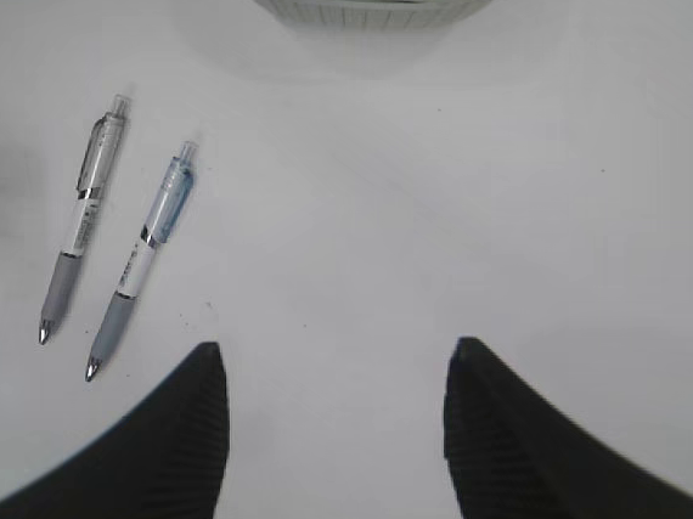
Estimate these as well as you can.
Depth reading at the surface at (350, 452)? ~0.362 m
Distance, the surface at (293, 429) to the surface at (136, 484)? ~0.297 m
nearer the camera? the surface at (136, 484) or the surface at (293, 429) The surface at (136, 484)
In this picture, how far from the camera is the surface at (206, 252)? ~0.351 m
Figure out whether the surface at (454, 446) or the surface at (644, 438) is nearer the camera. The surface at (454, 446)
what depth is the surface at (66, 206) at ~0.349 m
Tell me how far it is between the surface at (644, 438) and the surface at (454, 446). ~0.299 m
